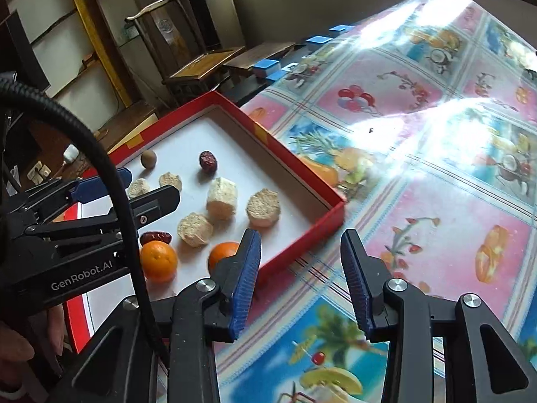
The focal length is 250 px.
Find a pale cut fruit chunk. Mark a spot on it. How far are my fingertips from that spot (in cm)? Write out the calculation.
Where the fingertips would meet: pixel (299, 243), depth ≈ 12.9 cm
Pale cut fruit chunk: pixel (222, 195), depth ≈ 20.4 cm
Ahead = object depth - fingertip depth = 20.4 - 12.9 = 7.5 cm
Right of the fingertips ≈ -6.3 cm
Down from the fingertips ≈ -1.8 cm
Total distance = √(ahead² + right² + down²) = √(7.5² + (-6.3)² + (-1.8)²) = 10.0 cm
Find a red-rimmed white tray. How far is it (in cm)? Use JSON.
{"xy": [252, 157], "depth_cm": 26.6}
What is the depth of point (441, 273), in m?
0.154
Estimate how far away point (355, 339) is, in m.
0.139
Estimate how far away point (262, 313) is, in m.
0.163
